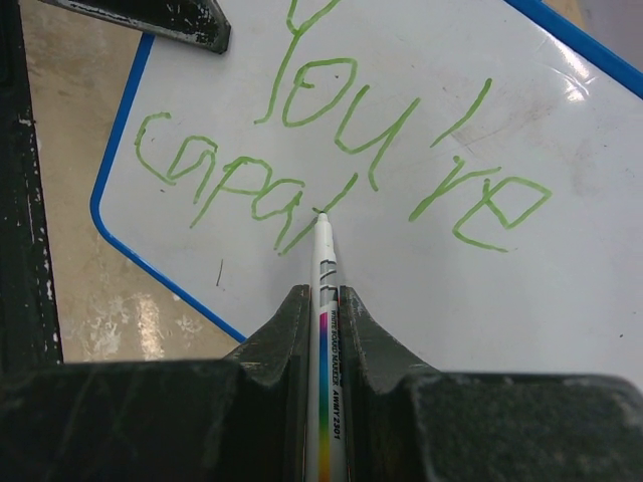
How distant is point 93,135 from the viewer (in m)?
0.40

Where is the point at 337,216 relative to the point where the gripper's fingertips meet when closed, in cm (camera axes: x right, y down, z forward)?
(0.5, -3.2, 2.9)

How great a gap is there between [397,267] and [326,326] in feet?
0.24

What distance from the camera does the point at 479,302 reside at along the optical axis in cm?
16.6

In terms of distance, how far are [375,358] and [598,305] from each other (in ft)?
0.39

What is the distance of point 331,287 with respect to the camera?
135 millimetres

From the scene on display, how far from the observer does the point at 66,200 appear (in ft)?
1.25

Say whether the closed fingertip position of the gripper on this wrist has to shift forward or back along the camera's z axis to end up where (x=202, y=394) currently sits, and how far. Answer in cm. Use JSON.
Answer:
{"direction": "back", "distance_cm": 11.7}

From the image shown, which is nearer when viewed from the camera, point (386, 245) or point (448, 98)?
point (448, 98)

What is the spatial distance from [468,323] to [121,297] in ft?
1.09

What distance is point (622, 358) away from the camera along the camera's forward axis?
15.1cm

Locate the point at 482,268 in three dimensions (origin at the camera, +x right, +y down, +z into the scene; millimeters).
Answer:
(63, 9, 163)

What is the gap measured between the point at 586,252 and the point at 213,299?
7.01 inches

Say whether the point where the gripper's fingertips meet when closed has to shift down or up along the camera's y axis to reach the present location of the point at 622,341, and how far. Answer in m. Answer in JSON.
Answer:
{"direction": "down", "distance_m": 0.019}

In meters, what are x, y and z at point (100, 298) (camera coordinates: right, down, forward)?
(-0.218, 0.049, 0.374)

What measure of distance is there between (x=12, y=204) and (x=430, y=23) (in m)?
0.41

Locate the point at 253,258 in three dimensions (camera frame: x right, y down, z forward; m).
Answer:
(-0.038, 0.006, 0.200)

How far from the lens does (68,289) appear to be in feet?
1.21

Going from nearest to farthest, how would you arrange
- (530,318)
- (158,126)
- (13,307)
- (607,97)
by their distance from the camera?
(607,97)
(530,318)
(158,126)
(13,307)

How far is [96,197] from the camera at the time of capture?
0.718 ft

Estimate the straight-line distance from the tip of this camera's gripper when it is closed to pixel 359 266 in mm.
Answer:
36

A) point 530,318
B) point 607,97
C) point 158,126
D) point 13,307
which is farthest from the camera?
point 13,307

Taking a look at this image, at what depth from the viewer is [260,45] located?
163mm

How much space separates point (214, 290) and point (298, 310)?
0.381 ft

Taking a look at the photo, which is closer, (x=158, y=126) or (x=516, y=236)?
(x=516, y=236)

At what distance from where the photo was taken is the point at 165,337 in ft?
1.24

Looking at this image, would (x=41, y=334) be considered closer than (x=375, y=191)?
No
